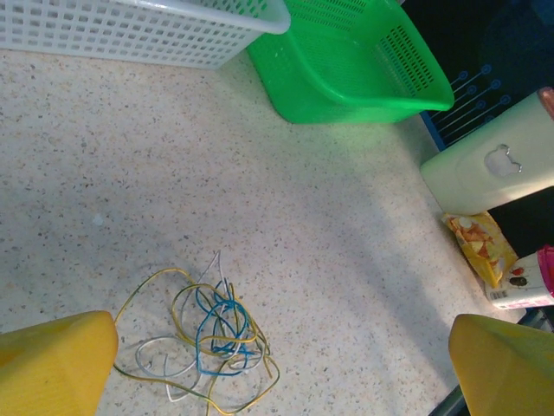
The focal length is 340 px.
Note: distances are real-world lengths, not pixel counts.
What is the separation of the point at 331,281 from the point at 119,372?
22.5 centimetres

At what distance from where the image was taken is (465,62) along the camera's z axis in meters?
0.69

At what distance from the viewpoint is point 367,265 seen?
1.375ft

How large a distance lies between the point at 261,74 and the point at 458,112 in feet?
1.59

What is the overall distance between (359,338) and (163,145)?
11.35 inches

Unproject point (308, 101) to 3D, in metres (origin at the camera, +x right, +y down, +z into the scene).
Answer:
(0.037, -0.125, 0.398)

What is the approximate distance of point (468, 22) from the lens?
674 millimetres

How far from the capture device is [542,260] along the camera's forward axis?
487 millimetres

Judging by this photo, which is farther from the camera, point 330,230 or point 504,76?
point 504,76

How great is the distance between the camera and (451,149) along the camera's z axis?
0.56 m

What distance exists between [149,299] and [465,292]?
0.47 metres

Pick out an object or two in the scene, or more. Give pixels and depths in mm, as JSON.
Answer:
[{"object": "apple-shaped emblem", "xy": [500, 161], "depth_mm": 499}, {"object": "pink-capped tub", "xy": [519, 286], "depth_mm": 503}, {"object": "white box", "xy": [463, 186], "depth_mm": 547}, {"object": "snack packet", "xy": [474, 247], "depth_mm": 527}, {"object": "table", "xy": [130, 173], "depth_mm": 300}]

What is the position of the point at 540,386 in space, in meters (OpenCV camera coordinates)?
(0.049, 0.033, 0.063)

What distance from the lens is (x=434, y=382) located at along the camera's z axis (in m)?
0.40

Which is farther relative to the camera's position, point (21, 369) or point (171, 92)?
point (171, 92)

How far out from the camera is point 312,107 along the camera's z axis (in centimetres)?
40.5

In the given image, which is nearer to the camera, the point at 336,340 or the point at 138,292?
the point at 138,292

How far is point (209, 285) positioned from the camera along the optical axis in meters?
0.30
